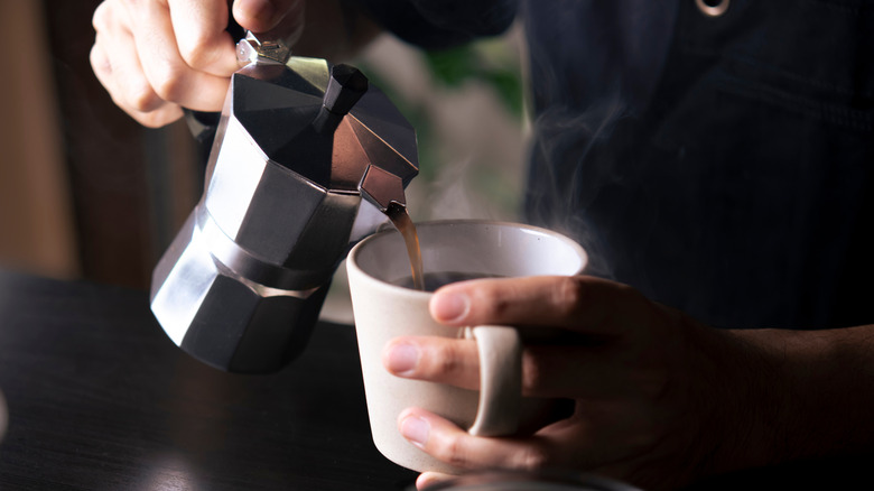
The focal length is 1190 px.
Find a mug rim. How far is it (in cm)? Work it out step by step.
Location: (461, 221)
Opposite edges: (349, 255), (582, 246)
Apparent size = √((582 − 349)² + (255 − 246)²) = 233 px
Physical size ≈ 9.2 cm
Depth = focal length × physical size / apparent size = 1190 × 9.2 / 233 = 47.0 cm
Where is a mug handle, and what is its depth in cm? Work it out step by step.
Location: (498, 380)
Opposite edges: (498, 326), (498, 435)
Apparent size = 435 − 326 = 109 px
Physical size ≈ 3.7 cm
Depth = focal length × physical size / apparent size = 1190 × 3.7 / 109 = 40.4 cm
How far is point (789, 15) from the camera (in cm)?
73.8
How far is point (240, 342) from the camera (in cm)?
53.5
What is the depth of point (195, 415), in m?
0.549
